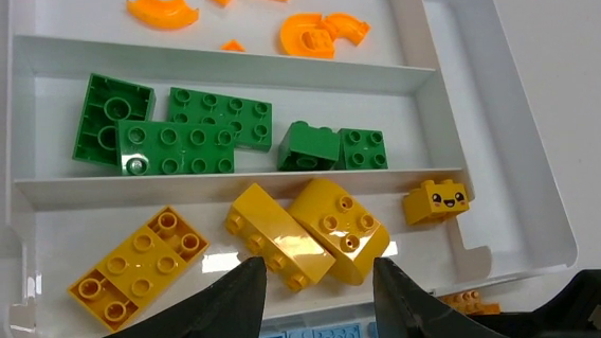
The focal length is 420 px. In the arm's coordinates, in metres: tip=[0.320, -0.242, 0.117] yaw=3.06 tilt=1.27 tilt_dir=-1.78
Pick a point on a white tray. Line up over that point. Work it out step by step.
White tray: pixel (518, 204)
Going straight down, the gripper lands at: (262, 309)
Error right in the image ≈ 0.206 m
Error up in the image ≈ 0.094 m
Image right, in the arm's axes = (cos(yaw), sin(yaw)) = (cos(3.06), sin(3.06)) = (-0.997, 0.082)
Image up, in the arm's axes = (-sin(yaw), cos(yaw)) = (-0.082, -0.997)
Move = error right × image right + error up × image up = 0.206 × (-0.997, 0.082) + 0.094 × (-0.082, -0.997) = (-0.213, -0.077) m
New position = tip + move = (0.320, -0.242) + (-0.213, -0.077) = (0.107, -0.319) m
Distance to move = √((-0.213)² + (-0.077)²) = 0.226 m
Lined up to begin with (within 0.02 m)? 0.226 ≥ 0.02, so no
